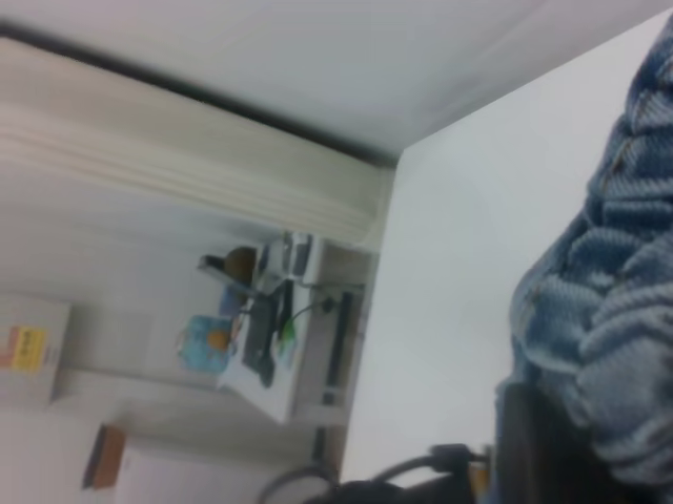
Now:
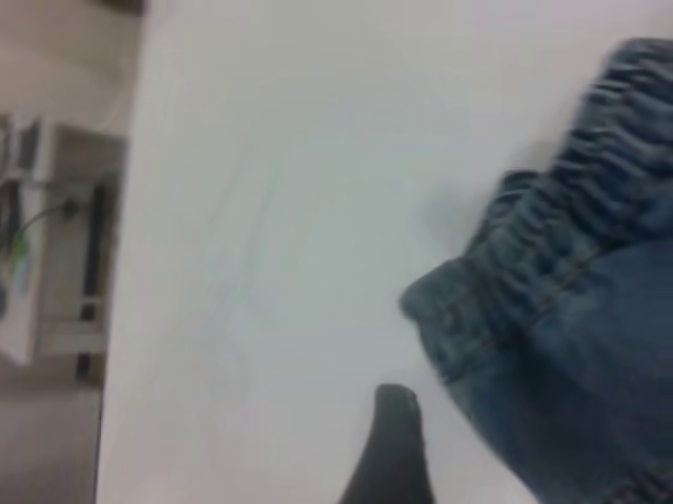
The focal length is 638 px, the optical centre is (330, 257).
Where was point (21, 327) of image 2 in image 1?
[283, 395]
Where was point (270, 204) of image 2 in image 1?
[465, 293]
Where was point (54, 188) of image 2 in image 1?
[318, 289]
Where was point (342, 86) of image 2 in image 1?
[513, 220]
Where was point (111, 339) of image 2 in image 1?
[355, 389]
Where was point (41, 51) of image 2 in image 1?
[329, 193]
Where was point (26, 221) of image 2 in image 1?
[296, 312]
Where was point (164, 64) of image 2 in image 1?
[407, 202]
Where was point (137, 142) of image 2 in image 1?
[384, 252]
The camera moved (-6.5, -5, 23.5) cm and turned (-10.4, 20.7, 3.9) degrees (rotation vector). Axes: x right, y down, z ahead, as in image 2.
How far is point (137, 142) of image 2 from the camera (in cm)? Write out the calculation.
Match in image 1: (384, 252)
Lens distortion: small
Without the rotation = (384, 252) rotated by (10.4, -20.7, -3.9) degrees = (142, 135)
Parallax in y = 135 - 142 = -7 px, too small to triangulate
Estimated depth ~ 63.8 cm
